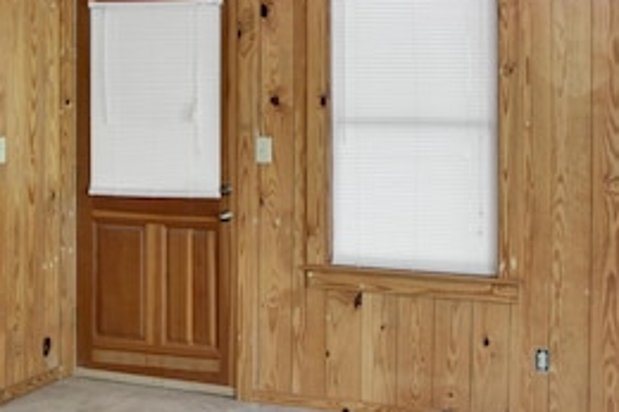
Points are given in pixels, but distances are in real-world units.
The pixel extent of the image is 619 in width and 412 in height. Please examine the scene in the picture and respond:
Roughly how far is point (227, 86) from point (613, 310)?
1.97 meters

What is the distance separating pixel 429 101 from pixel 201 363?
5.53 ft

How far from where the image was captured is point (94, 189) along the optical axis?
18.9ft

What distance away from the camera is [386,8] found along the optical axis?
519 cm

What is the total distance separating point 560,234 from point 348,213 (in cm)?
93

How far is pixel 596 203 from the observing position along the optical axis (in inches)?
196

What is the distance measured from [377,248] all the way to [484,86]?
865 millimetres

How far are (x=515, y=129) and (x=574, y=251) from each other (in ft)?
1.85

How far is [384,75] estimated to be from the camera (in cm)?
521

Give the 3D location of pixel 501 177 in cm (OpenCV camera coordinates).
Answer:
(81, -13, 508)

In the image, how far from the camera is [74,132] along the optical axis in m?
5.73

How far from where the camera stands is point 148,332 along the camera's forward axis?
18.8ft

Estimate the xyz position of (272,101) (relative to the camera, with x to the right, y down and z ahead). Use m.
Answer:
(-0.17, -0.49, 5.38)

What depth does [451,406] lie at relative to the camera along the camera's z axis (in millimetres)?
5233

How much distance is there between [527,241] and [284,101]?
1246 millimetres

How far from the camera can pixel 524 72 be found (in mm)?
5016

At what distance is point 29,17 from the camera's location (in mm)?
5428

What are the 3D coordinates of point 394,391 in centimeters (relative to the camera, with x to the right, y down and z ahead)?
(37, 83, 531)
